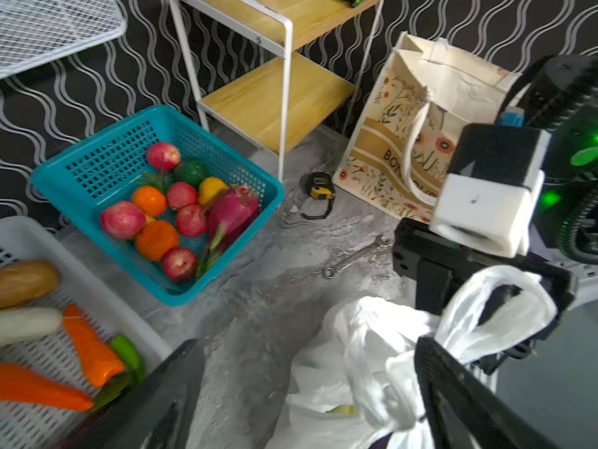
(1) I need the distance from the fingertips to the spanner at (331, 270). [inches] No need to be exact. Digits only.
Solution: 17
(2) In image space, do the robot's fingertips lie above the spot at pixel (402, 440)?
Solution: yes
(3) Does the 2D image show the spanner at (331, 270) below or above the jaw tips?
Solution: above
